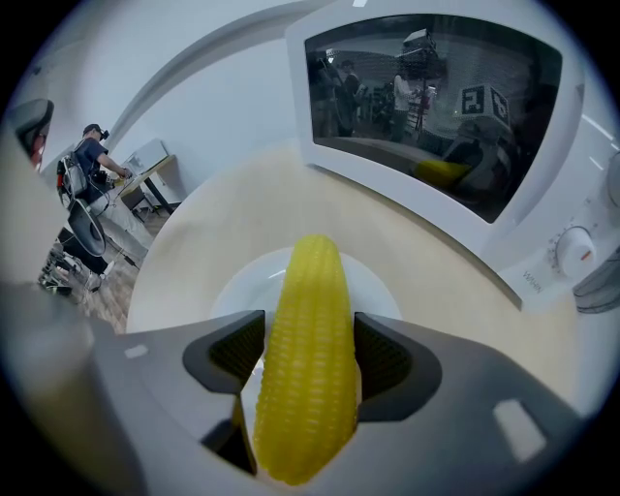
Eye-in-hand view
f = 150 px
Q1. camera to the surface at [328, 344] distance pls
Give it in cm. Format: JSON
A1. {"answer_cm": 7}

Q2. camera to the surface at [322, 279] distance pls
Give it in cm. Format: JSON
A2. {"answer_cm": 10}

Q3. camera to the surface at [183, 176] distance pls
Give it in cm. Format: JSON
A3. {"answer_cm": 127}

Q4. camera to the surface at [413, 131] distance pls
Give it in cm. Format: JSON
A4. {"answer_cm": 11}

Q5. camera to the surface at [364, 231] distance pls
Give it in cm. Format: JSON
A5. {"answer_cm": 17}

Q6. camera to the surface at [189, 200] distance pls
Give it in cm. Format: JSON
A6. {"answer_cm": 26}

